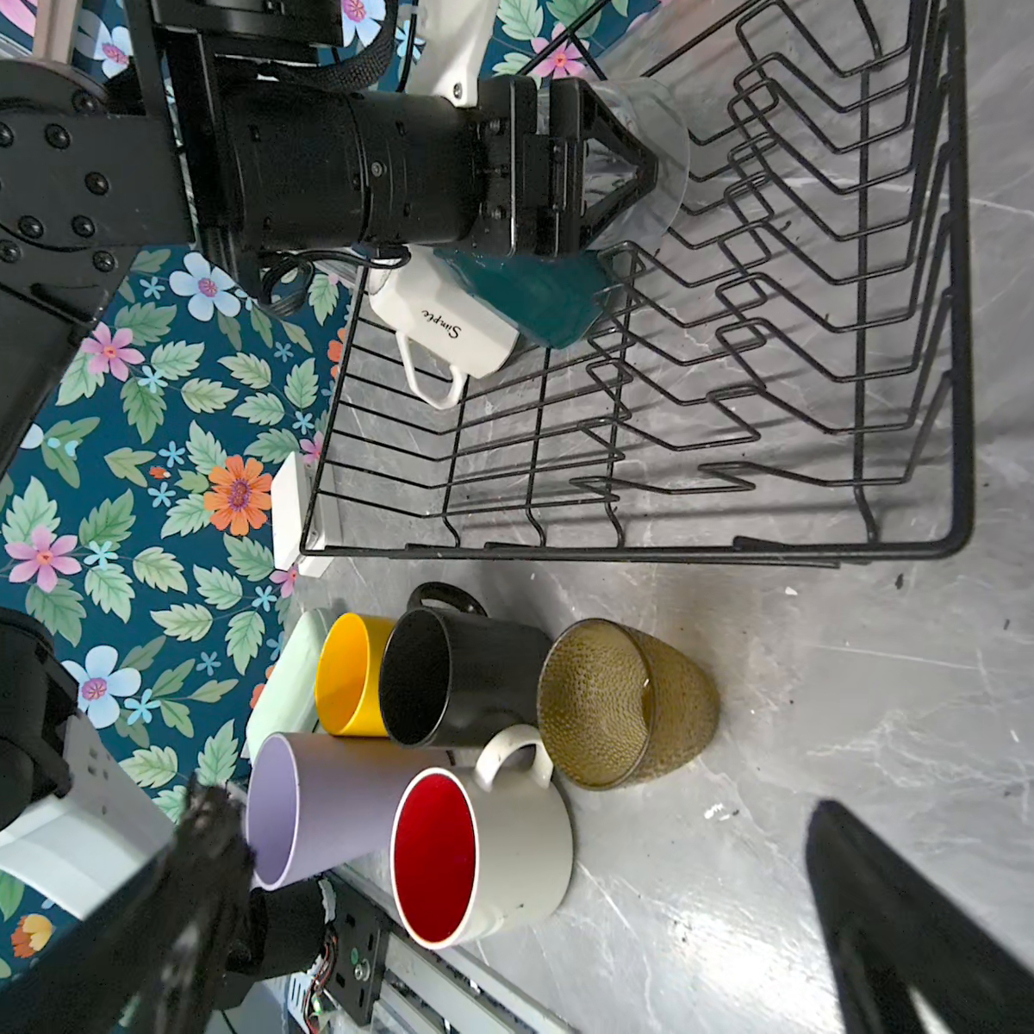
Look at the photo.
I'm curious how wide the white ceramic mug at x=484, y=834 is.
(a) 6.0 centimetres (b) 11.1 centimetres (c) 20.2 centimetres
Answer: (b) 11.1 centimetres
The white ceramic mug at x=484, y=834 is how far from the camera?
(a) 30.6 centimetres (b) 16.5 centimetres
Answer: (a) 30.6 centimetres
